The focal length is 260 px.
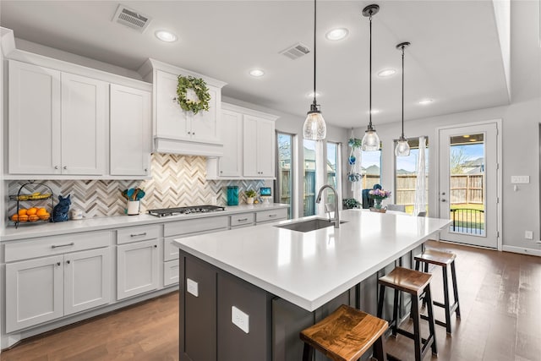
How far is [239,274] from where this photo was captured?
4.13 ft

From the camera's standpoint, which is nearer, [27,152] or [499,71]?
[27,152]

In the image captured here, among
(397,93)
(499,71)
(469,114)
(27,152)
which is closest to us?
(27,152)

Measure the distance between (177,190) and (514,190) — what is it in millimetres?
5840

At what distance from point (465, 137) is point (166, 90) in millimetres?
5599

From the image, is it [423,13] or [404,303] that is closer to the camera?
[423,13]

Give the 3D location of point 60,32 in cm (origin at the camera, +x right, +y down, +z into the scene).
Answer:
(-197, -139, 241)

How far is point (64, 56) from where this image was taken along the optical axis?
2762mm

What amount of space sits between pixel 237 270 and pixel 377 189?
12.7ft

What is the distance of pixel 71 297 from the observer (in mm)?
2336

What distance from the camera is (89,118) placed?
263 cm

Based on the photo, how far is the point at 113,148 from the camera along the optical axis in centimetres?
279

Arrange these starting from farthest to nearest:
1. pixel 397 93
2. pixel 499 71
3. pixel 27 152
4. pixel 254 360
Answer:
pixel 397 93
pixel 499 71
pixel 27 152
pixel 254 360

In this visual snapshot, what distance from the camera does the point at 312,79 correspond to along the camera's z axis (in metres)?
3.51

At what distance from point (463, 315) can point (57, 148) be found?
4299 millimetres

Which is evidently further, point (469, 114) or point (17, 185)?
point (469, 114)

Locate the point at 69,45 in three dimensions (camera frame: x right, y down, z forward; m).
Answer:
(-2.06, -1.38, 2.63)

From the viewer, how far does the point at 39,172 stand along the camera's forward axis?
2.34 meters

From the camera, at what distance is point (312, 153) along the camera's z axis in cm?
586

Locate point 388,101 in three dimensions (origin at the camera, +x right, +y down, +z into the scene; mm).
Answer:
(2090, -1393, 4551)

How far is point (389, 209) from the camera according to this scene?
478 centimetres

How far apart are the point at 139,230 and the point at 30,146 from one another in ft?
3.97

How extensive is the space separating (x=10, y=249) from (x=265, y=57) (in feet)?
9.56
